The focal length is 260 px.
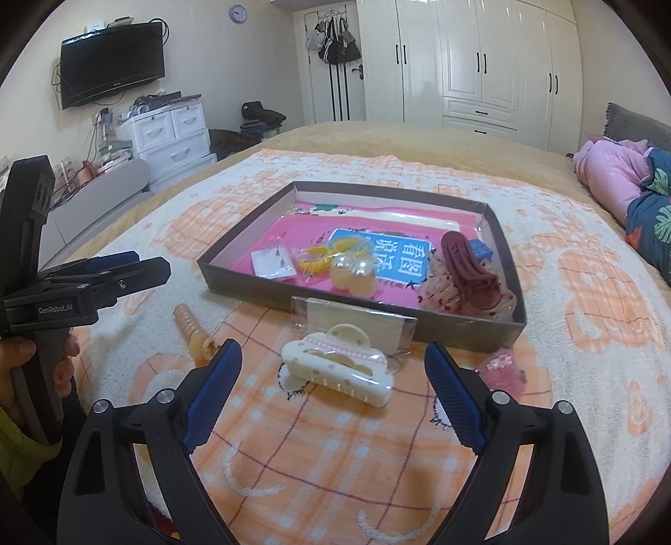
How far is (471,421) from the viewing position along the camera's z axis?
63 mm

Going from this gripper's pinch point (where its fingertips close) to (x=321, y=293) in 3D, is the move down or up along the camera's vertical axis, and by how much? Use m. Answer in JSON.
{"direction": "up", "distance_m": 0.023}

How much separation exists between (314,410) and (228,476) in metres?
0.075

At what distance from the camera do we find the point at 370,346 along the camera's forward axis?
0.166 metres

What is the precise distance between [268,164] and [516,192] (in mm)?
623

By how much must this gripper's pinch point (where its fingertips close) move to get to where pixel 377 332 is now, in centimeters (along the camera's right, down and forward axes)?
(3.0, 0.3, 4.7)

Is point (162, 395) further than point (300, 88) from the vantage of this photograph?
No

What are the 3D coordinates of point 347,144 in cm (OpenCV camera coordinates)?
(5.2, -45.4, 80.5)

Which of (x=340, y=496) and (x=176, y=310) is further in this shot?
(x=176, y=310)

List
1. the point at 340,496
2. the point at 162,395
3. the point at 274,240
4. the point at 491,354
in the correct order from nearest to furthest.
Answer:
the point at 162,395, the point at 340,496, the point at 491,354, the point at 274,240

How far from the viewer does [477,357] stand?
0.577 ft

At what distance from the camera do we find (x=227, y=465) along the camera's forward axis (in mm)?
121

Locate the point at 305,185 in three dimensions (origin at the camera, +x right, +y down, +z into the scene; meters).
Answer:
(-0.043, -0.144, 0.394)

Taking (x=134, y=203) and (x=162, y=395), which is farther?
(x=134, y=203)

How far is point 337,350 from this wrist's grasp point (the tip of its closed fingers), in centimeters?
3.9

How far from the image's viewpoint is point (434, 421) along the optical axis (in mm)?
140

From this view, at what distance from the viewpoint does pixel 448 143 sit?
2.817ft

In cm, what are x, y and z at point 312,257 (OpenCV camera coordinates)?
(-2.2, -1.9, 27.0)

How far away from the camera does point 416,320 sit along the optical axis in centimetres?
16.5

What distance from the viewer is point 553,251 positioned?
0.266 metres

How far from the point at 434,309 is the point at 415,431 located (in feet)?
0.305

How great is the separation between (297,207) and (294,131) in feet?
3.403

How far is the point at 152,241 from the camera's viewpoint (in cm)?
36.5

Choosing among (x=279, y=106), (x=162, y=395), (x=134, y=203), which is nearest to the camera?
(x=162, y=395)

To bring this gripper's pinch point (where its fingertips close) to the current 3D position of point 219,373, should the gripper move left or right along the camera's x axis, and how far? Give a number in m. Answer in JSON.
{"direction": "left", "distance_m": 0.044}

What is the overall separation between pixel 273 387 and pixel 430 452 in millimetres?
117

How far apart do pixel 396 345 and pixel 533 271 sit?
21.4 cm
